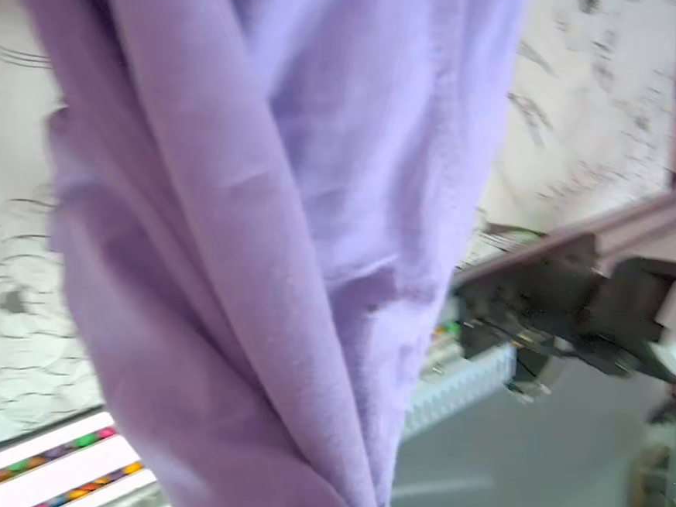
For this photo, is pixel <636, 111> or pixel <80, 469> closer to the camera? Pixel <80, 469>.
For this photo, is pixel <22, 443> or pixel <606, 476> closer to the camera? Pixel <22, 443>.
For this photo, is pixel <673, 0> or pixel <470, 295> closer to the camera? Pixel <470, 295>.
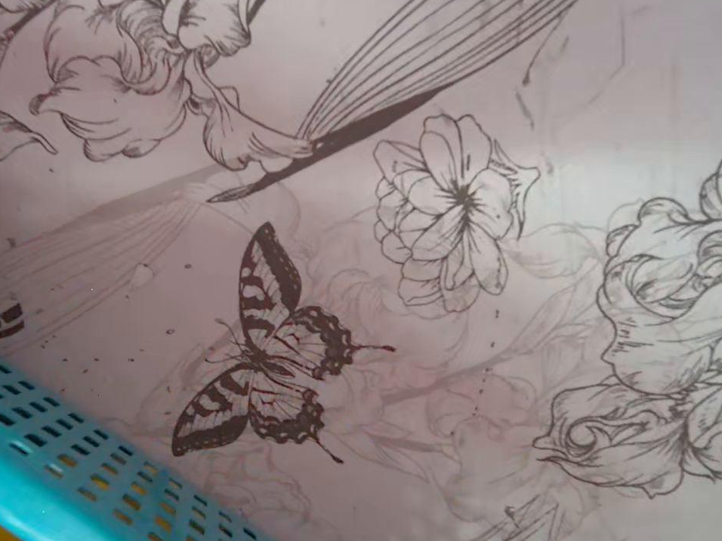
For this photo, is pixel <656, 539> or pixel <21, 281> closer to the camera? Pixel <21, 281>.
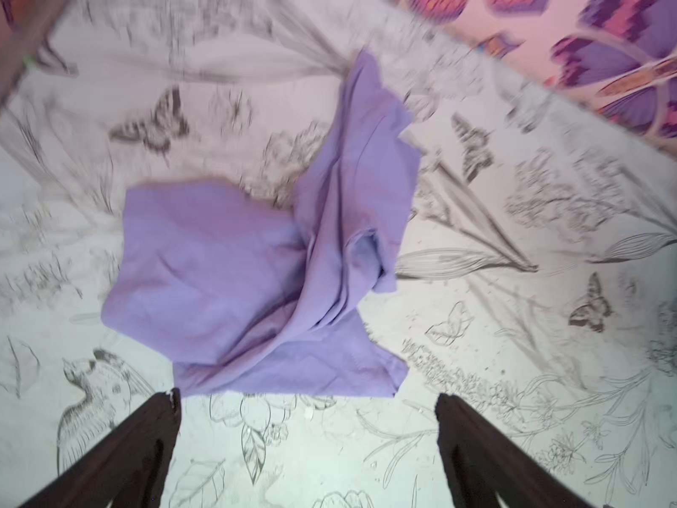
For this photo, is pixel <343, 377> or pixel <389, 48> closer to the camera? Pixel <343, 377>.
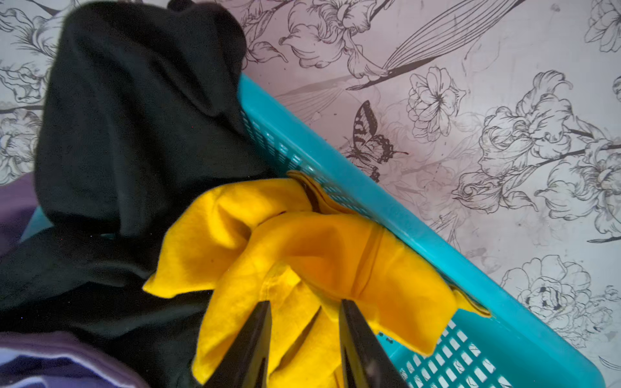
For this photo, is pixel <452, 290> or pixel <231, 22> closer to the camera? Pixel <231, 22>.
